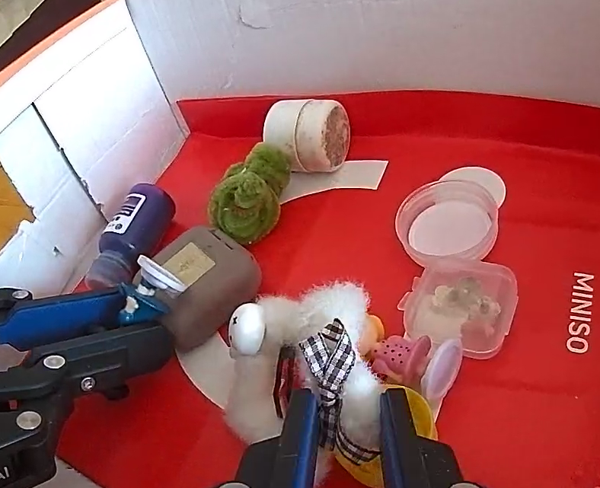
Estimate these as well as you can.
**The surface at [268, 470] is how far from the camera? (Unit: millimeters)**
Close to 85 millimeters.

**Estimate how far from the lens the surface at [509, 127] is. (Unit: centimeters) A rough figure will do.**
20 centimeters or so.

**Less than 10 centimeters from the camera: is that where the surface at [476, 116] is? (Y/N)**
N

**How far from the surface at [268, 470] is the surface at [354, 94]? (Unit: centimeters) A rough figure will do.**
I get 19 centimeters.

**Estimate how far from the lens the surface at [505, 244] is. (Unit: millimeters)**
The surface at [505, 244] sits about 170 millimeters away.

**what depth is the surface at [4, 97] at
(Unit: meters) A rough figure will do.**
It's about 0.18 meters away.

